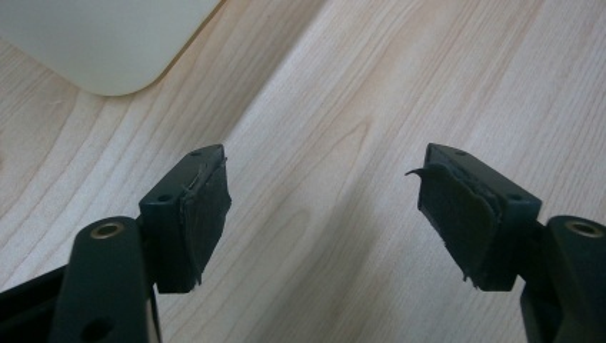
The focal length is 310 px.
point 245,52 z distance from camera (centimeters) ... 14.8
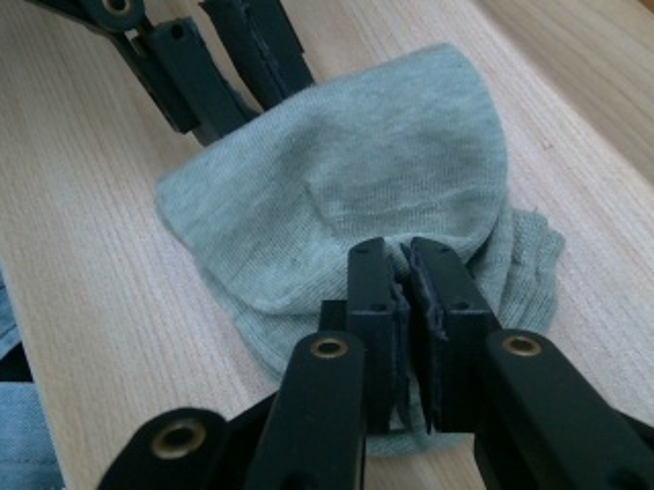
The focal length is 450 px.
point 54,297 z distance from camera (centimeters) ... 13.7
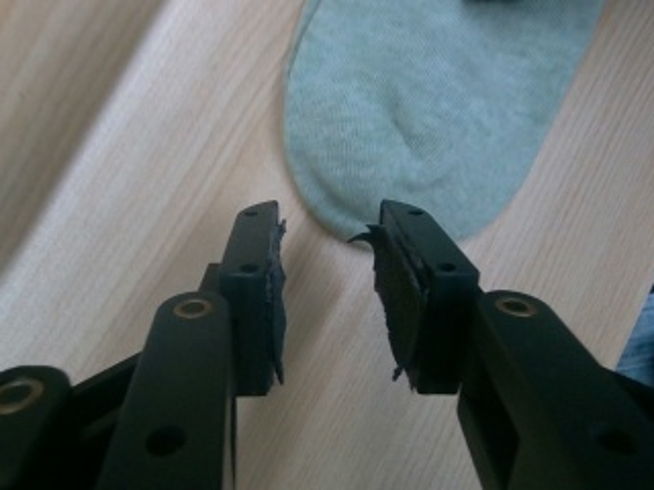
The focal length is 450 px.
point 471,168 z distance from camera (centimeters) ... 13.8
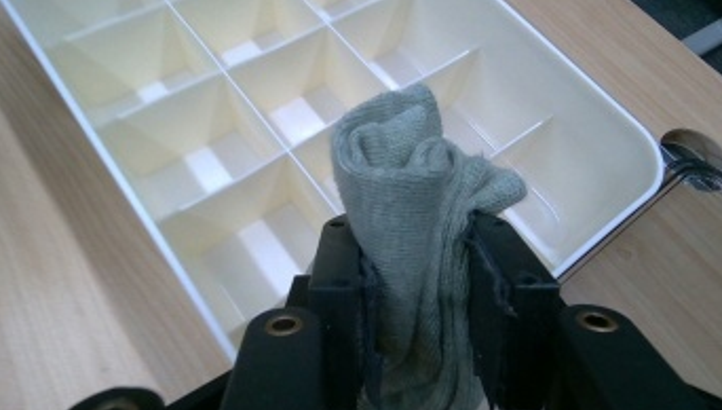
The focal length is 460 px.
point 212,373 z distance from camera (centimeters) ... 21.3
